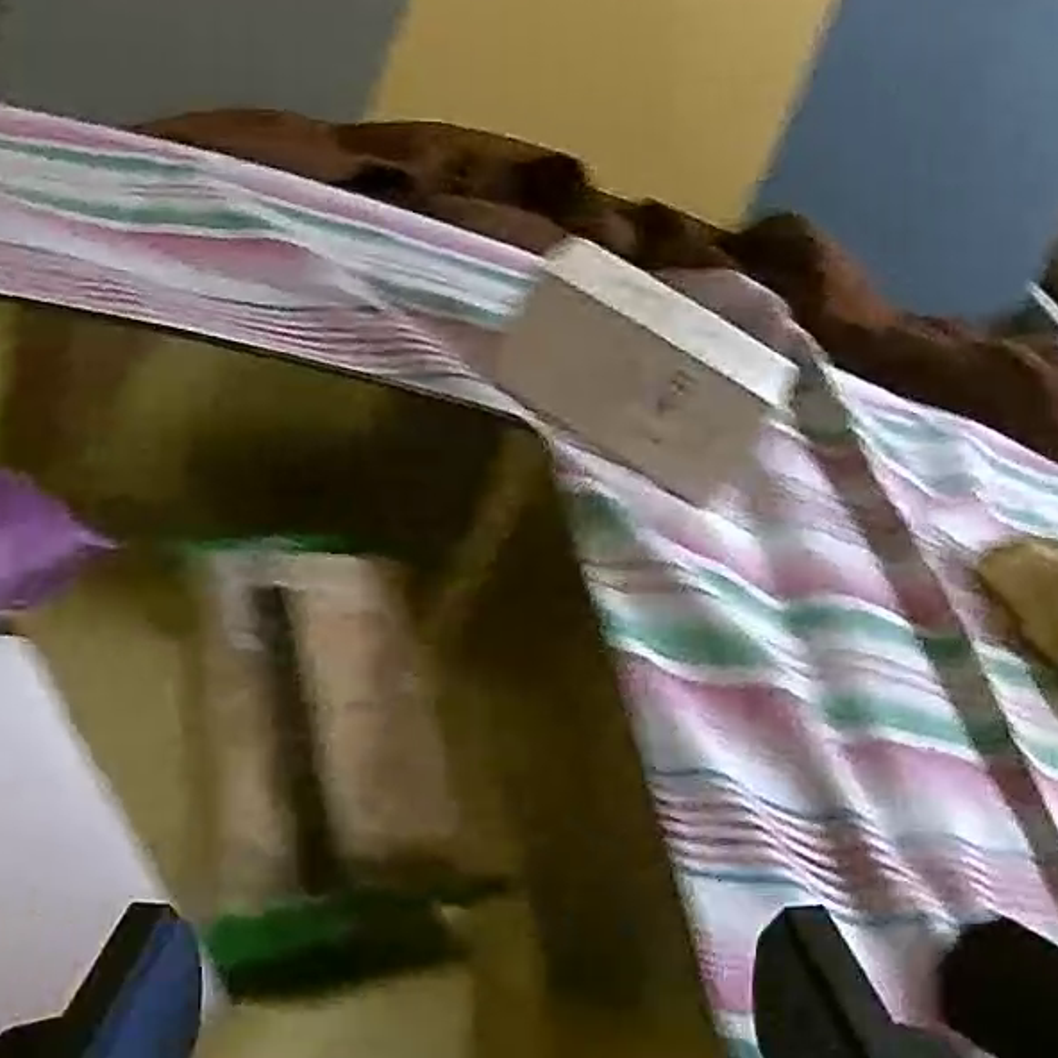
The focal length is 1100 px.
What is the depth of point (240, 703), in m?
0.223
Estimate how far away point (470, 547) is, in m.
0.296
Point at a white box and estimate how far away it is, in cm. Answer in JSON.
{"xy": [622, 360], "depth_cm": 36.8}
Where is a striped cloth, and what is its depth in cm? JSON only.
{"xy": [840, 747], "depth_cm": 32.0}
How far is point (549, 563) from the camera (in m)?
0.256
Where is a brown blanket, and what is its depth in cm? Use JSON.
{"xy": [483, 183], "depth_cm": 69.4}
